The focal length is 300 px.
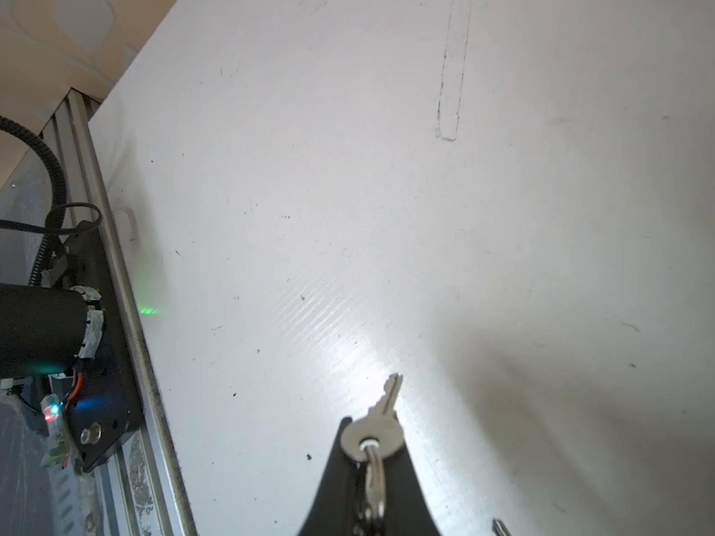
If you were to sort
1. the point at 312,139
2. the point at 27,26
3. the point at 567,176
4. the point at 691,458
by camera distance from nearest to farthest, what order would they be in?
the point at 691,458 → the point at 567,176 → the point at 312,139 → the point at 27,26

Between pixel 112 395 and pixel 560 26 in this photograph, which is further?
pixel 112 395

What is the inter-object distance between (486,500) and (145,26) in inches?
22.17

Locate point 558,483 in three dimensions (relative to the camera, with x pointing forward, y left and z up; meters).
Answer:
(0.120, -0.081, -0.081)

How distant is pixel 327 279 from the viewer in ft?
0.603

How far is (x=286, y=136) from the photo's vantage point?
0.720 feet

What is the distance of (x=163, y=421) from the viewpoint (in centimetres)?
22.6

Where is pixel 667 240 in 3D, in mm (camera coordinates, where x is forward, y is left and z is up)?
(116, -126, 10)

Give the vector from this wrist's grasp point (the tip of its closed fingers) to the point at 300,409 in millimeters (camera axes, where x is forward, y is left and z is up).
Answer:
(81, 36, -28)

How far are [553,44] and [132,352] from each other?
0.341 meters

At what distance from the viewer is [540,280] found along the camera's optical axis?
0.439 ft

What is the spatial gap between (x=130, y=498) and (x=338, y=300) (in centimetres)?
20.2

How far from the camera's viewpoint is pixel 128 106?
0.331m

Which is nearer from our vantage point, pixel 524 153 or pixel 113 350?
pixel 524 153

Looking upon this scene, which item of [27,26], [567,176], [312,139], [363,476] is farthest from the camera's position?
[27,26]

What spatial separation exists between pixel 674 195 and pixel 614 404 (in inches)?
3.29

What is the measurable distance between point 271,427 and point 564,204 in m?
0.193

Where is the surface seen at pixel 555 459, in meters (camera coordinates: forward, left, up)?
(0.121, -0.081, -0.073)

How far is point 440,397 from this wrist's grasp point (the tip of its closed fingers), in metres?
0.062

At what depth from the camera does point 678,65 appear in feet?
0.404

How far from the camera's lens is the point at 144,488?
0.710ft

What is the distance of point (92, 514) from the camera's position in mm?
228

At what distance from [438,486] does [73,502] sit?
280 millimetres

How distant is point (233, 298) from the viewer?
21.5 centimetres

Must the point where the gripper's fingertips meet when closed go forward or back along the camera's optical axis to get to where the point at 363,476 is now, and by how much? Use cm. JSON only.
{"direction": "back", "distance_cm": 2.4}

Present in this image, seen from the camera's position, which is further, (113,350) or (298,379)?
(113,350)

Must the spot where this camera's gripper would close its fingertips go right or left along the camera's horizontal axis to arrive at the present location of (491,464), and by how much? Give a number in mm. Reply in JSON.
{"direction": "right", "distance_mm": 56}
